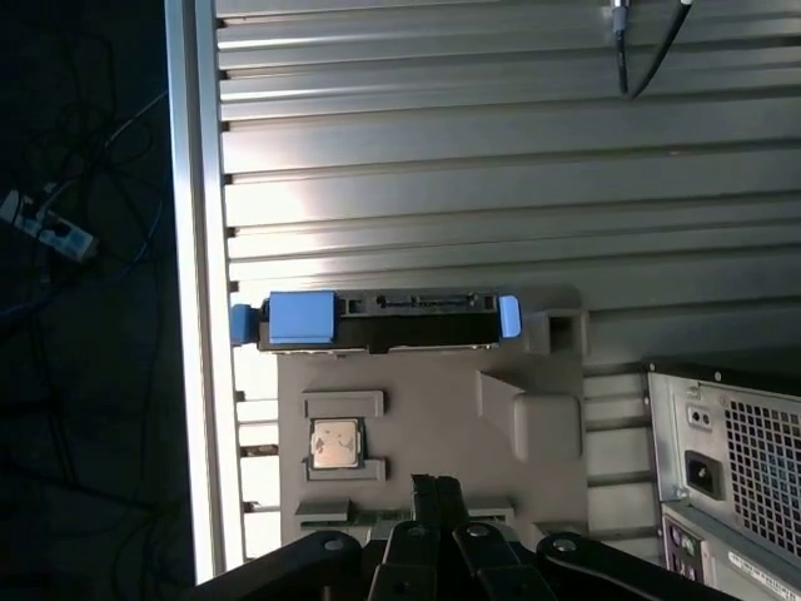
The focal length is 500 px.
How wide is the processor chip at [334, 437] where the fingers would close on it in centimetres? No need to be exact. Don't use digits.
three centimetres

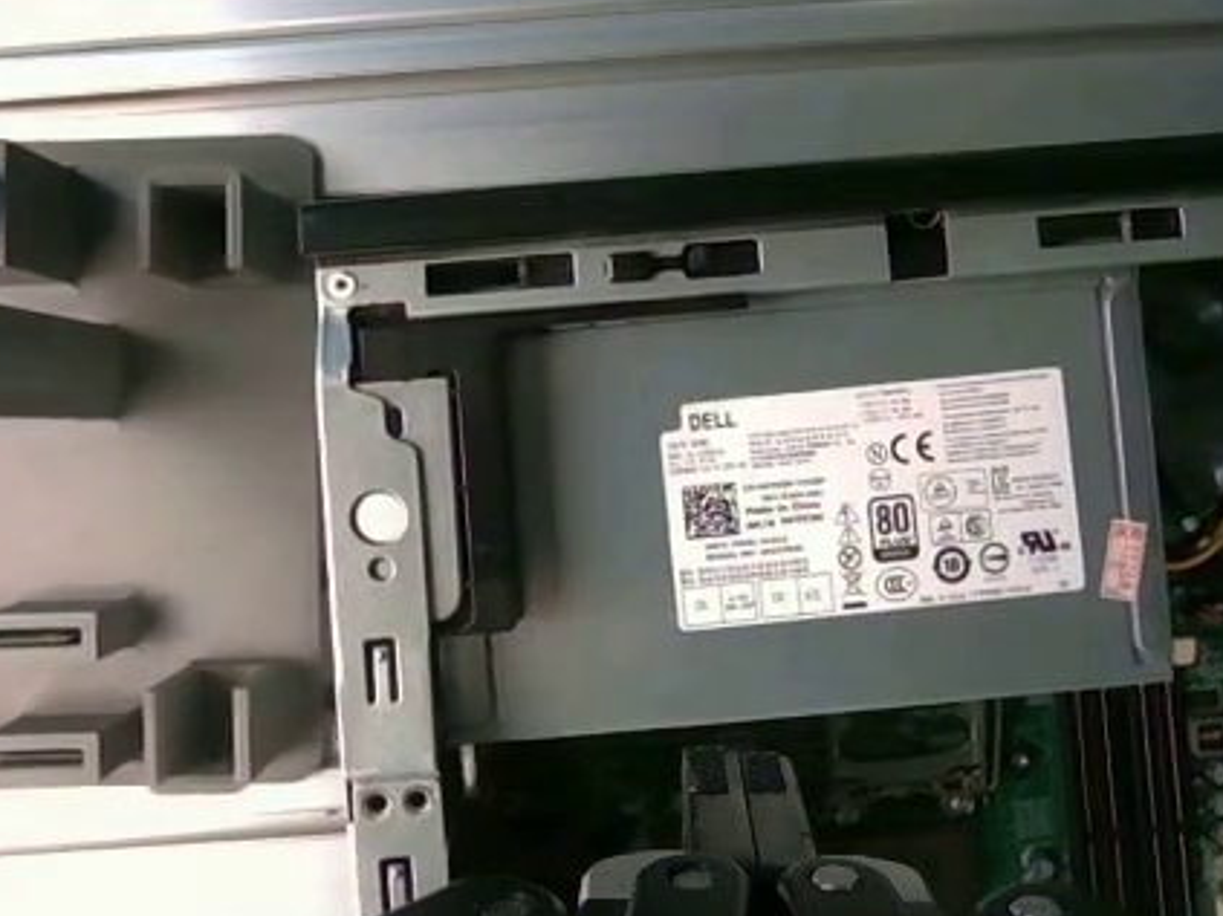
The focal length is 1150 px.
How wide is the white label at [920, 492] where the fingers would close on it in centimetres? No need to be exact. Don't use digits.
four centimetres

